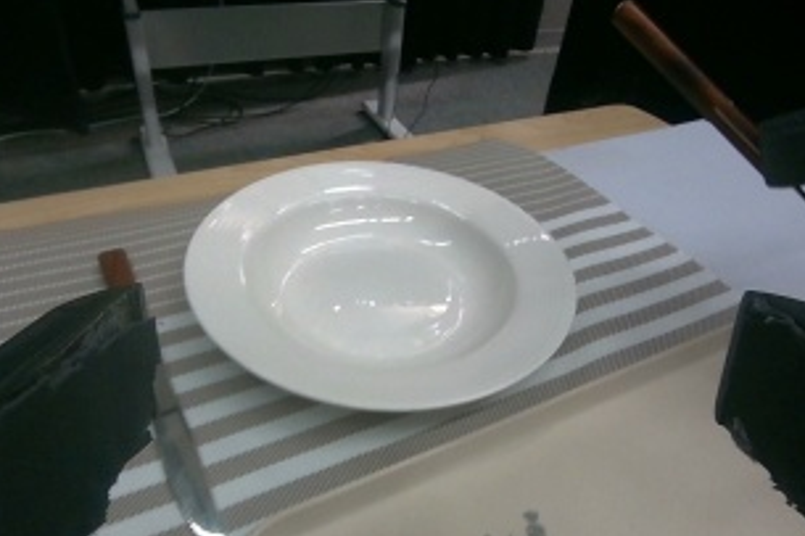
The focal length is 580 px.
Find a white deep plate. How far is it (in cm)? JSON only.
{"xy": [378, 281], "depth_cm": 34.9}
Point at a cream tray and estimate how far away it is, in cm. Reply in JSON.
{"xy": [618, 500], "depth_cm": 25.4}
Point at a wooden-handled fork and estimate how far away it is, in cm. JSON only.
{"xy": [684, 80], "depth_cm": 24.1}
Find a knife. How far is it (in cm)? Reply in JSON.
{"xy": [180, 458], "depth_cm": 25.2}
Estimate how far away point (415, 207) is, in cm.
38.6
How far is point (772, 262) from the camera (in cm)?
41.5
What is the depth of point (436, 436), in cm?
27.6
